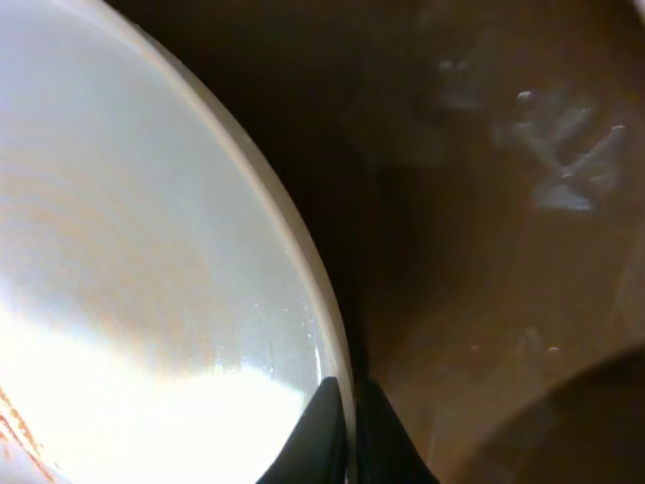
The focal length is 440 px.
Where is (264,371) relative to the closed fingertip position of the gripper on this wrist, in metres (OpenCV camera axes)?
(-0.020, -0.003, 0.012)

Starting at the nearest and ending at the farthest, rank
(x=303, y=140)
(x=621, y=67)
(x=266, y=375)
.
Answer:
(x=621, y=67) < (x=303, y=140) < (x=266, y=375)

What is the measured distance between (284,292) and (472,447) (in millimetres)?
57

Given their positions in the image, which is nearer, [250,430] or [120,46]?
[120,46]

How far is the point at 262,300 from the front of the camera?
0.099 m

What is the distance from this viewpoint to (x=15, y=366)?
13.9 centimetres

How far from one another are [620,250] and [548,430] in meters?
0.044

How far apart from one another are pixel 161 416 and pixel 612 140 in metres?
0.127

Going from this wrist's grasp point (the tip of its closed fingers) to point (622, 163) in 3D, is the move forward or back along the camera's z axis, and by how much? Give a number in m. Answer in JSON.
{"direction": "back", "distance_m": 0.025}

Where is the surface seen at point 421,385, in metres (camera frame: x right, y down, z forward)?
(0.023, 0.033, 0.099)

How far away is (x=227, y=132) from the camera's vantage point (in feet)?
0.288

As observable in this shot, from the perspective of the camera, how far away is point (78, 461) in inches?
5.80

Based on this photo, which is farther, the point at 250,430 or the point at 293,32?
the point at 250,430

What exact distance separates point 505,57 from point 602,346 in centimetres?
5.8

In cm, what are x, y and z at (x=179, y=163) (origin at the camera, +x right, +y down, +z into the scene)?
(-3.0, -1.6, 9.3)

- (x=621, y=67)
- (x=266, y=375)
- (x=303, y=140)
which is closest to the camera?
(x=621, y=67)

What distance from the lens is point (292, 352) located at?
102 millimetres

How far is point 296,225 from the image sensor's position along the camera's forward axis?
9.1 centimetres

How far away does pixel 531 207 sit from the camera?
0.077m

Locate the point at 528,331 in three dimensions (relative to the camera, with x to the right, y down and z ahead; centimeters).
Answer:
(4.2, 1.8, 8.6)

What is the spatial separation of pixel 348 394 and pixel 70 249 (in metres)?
0.077

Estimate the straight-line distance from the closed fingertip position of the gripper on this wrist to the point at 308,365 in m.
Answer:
0.013

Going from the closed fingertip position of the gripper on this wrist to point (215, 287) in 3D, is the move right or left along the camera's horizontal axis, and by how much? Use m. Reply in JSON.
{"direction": "left", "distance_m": 0.030}

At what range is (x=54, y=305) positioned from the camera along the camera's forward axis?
0.398ft

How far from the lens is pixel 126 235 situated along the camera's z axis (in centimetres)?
10.4

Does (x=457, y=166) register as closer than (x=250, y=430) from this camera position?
Yes

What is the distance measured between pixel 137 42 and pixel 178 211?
0.112 feet
